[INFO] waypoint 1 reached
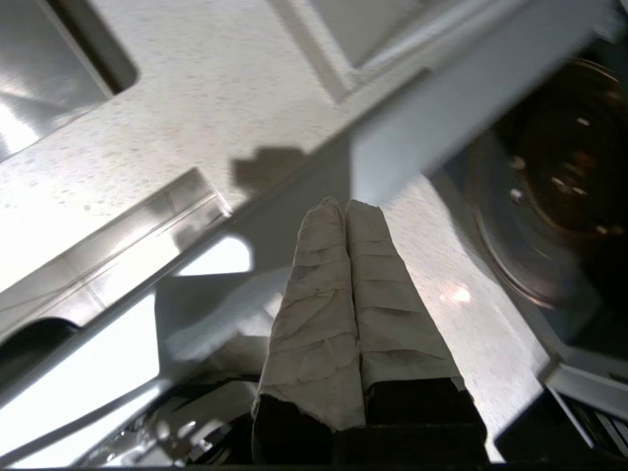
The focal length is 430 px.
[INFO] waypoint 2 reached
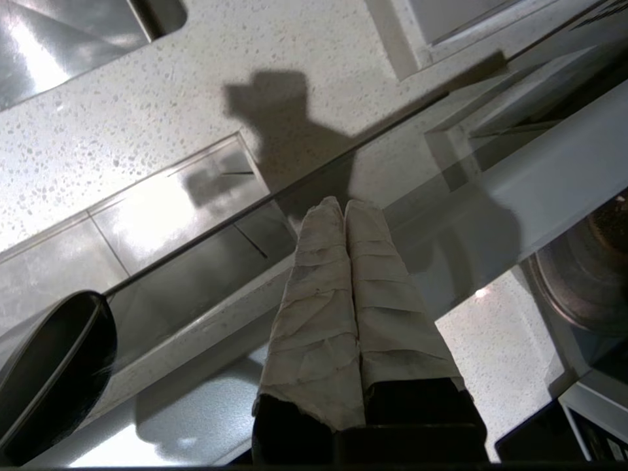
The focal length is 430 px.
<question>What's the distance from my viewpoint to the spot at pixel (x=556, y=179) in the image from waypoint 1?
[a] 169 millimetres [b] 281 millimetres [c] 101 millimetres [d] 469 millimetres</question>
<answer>[d] 469 millimetres</answer>
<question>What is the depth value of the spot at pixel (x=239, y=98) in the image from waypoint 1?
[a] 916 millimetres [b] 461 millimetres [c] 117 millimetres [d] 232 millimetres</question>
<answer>[b] 461 millimetres</answer>
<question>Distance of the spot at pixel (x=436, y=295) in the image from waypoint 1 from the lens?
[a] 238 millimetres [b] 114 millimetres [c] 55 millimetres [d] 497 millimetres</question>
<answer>[d] 497 millimetres</answer>
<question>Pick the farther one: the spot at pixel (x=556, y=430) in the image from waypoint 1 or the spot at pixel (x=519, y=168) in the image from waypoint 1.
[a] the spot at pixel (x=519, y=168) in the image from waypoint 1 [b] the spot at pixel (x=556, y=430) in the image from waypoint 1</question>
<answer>[b] the spot at pixel (x=556, y=430) in the image from waypoint 1</answer>
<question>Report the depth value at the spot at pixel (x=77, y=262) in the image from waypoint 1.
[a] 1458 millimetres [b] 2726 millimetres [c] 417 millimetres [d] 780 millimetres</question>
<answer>[c] 417 millimetres</answer>
